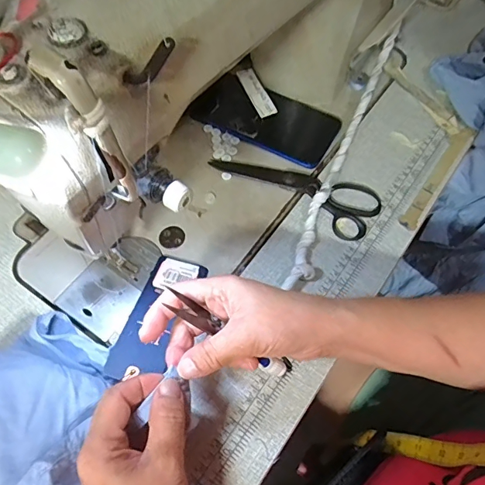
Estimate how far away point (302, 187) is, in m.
0.439
